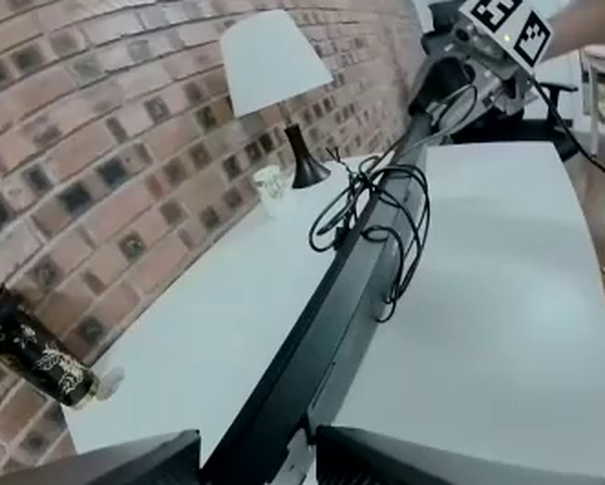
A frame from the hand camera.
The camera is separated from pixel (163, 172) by 48.5 centimetres.
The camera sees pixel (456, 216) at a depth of 36.7 centimetres.
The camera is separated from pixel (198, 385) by 26.1 centimetres.
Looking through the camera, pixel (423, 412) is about 17.4 centimetres away.
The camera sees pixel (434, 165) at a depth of 53.0 centimetres.
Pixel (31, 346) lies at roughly 22.8 centimetres from the camera.
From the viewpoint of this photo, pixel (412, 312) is 25.8 centimetres away.
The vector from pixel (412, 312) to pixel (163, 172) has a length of 47.5 centimetres.
